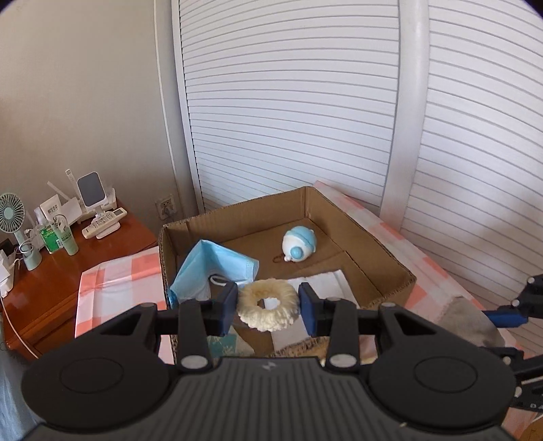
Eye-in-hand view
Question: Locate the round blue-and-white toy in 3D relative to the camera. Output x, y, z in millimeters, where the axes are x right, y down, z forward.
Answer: (40, 18, 341)

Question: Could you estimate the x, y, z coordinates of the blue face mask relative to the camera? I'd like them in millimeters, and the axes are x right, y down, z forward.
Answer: (-80, 42, 325)

